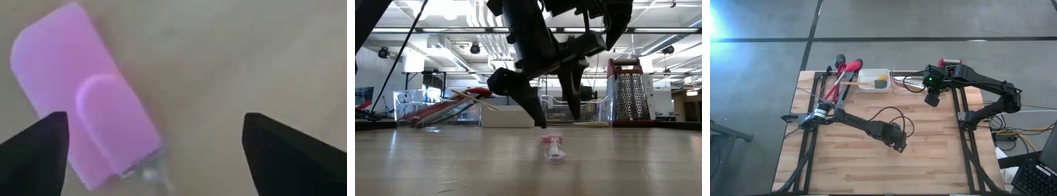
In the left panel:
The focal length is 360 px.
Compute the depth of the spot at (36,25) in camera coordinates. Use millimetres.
111 millimetres.
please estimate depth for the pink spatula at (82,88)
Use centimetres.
12.0 centimetres.
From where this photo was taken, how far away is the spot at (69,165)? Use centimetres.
12.7 centimetres.
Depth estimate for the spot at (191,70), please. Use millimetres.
137 millimetres.
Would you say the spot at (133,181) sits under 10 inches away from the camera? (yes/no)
Yes.
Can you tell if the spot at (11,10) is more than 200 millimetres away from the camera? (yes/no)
No.
